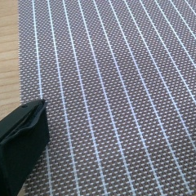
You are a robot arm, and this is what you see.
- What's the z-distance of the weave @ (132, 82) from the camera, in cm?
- Depth: 11 cm.
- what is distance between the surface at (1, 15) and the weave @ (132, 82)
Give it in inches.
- Straight line: 5 in.
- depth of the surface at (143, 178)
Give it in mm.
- Estimated at 87 mm.
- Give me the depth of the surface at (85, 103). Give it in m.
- Estimated at 0.11 m.
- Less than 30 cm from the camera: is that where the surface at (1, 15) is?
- yes
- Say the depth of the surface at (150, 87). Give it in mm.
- Its depth is about 110 mm.
